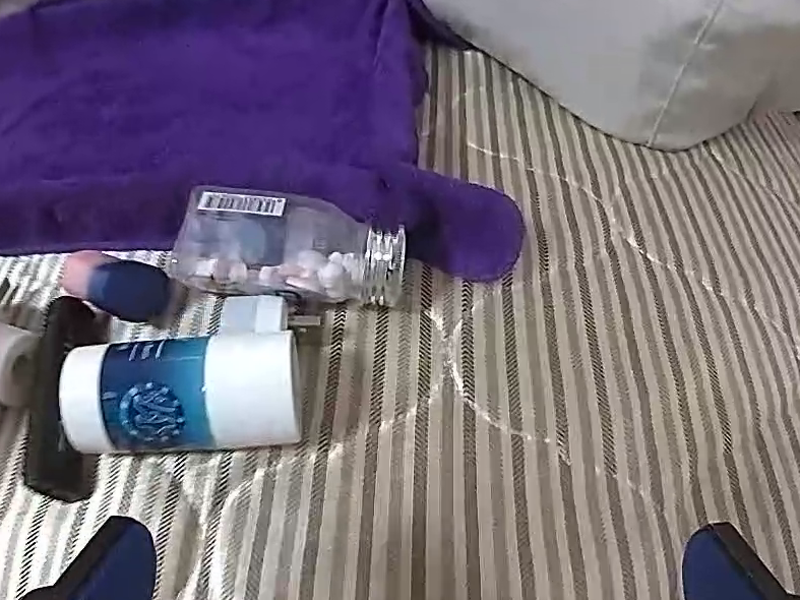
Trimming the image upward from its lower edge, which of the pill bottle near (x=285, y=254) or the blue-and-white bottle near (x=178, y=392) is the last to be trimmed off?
the pill bottle

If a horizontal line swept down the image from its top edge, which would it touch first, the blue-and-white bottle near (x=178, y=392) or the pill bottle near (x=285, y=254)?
the pill bottle

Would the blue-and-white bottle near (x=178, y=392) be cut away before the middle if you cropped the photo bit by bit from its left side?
yes

